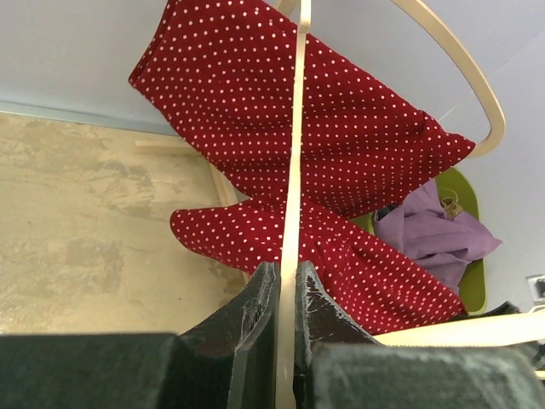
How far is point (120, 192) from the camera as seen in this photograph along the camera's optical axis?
61.4 cm

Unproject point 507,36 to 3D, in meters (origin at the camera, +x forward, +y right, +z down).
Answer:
(0.711, 0.487, -0.350)

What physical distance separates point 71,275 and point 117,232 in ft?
0.286

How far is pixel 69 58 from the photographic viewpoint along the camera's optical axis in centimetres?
57.5

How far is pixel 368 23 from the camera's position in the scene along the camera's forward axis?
60.5cm

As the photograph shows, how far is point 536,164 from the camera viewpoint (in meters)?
0.723

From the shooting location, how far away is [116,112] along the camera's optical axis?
2.221 feet

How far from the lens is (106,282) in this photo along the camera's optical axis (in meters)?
0.535

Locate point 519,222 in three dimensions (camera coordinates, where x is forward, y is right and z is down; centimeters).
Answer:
(75.0, 54.2, 4.0)

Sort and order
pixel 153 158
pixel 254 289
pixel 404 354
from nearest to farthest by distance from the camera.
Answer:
pixel 404 354, pixel 254 289, pixel 153 158

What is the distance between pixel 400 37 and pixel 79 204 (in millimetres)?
610

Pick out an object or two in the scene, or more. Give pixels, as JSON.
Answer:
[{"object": "hanger", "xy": [294, 170]}]

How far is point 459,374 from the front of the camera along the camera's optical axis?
0.099ft

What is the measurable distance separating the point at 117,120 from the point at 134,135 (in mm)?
38

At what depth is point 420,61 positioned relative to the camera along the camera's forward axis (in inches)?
28.39

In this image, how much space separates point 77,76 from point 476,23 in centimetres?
70.8

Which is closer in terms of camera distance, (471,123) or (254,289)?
(254,289)

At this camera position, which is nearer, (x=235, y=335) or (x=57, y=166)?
(x=235, y=335)
